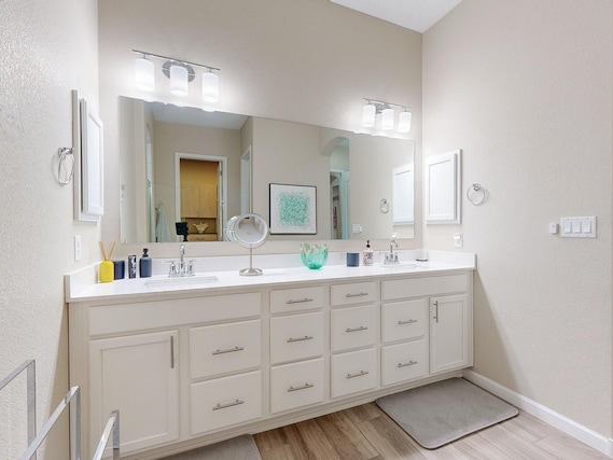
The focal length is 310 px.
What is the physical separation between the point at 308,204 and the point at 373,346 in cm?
110

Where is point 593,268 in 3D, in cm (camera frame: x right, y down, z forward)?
(151, 20, 160)

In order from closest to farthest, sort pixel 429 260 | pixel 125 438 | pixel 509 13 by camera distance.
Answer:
pixel 125 438 < pixel 509 13 < pixel 429 260

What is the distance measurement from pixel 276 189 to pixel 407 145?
131 centimetres

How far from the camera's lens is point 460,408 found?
1.94 metres

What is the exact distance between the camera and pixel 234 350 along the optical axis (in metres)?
1.60

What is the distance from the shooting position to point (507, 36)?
6.76ft

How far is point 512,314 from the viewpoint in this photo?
6.65 feet

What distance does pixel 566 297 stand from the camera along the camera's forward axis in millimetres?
1726

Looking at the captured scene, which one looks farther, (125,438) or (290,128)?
(290,128)

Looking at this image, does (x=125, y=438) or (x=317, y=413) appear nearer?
(x=125, y=438)

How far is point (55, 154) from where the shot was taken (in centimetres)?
124

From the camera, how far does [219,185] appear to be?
2.16m

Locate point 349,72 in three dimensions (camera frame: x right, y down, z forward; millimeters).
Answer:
(353, -1273, 2536)

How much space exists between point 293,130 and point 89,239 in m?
1.46

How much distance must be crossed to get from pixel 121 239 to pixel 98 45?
1129 millimetres

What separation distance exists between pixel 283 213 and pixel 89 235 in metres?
1.16

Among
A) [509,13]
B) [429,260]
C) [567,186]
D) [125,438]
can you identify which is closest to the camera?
[125,438]

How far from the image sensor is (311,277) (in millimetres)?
1852

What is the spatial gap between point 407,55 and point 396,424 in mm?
2856

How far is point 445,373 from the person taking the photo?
2.29 metres

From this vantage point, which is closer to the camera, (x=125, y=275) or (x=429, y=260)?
(x=125, y=275)

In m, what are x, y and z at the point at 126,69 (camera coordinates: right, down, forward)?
(-1.08, -0.97, 1.93)
